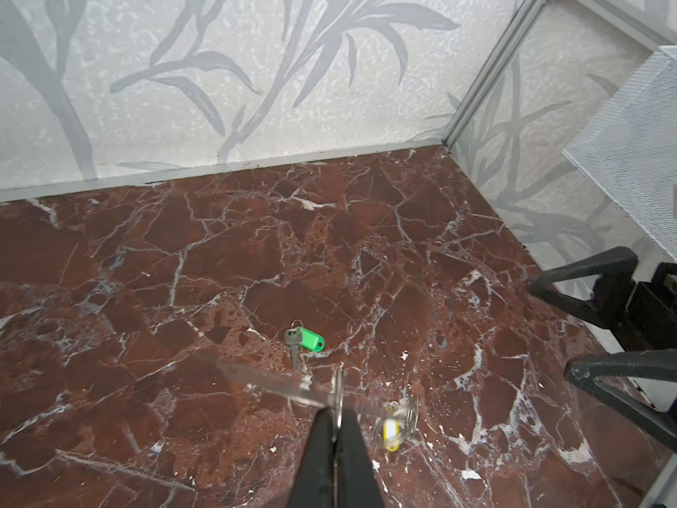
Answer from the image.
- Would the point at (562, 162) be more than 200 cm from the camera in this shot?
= No.
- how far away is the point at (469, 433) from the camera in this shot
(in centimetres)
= 46.2
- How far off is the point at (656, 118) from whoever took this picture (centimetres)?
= 51.2
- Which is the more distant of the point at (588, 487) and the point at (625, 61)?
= point at (625, 61)
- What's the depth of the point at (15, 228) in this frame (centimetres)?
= 42.5
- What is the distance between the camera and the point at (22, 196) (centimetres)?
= 44.9
